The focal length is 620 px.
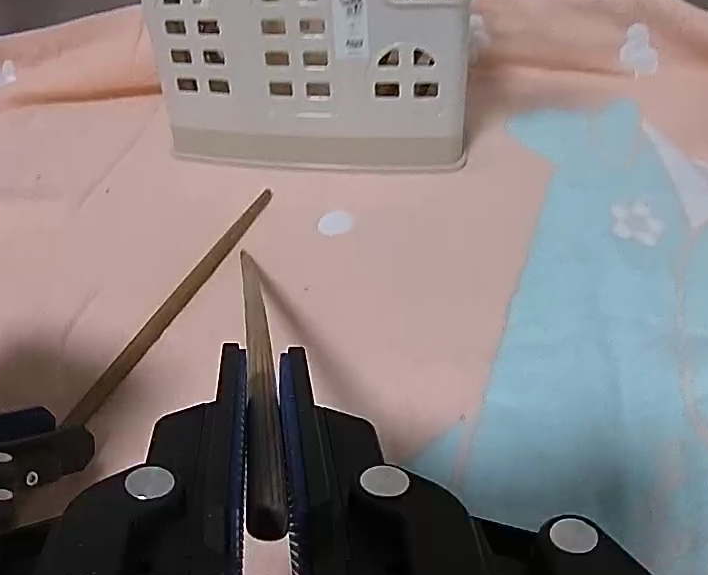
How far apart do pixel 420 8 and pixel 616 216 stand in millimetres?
159

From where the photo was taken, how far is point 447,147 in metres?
0.36

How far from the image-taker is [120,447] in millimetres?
227

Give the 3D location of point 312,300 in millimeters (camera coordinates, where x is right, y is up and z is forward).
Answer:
(-19, -6, 289)

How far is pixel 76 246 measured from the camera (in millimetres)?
320

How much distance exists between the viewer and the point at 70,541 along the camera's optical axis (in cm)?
6.5

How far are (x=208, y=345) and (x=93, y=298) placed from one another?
72 millimetres

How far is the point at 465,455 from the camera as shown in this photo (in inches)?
8.93

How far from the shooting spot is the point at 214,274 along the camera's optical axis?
0.30 m

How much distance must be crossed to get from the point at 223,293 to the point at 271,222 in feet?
0.20

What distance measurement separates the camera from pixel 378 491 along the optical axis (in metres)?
0.08

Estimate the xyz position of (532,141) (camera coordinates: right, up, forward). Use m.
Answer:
(0.121, 0.094, 0.392)

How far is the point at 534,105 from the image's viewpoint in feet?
1.40

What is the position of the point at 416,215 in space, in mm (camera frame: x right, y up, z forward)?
(35, 39, 336)

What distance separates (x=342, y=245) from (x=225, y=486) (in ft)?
0.80

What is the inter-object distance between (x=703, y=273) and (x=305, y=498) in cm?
28.5

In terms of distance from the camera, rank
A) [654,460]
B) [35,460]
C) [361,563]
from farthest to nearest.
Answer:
[654,460], [35,460], [361,563]

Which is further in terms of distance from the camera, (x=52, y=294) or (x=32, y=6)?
(x=32, y=6)

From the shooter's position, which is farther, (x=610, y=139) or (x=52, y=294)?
(x=610, y=139)

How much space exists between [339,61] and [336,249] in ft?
0.34

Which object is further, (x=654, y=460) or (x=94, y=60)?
(x=94, y=60)

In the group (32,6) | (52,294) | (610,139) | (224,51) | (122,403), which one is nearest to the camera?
(122,403)

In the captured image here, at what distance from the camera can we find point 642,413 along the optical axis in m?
0.23
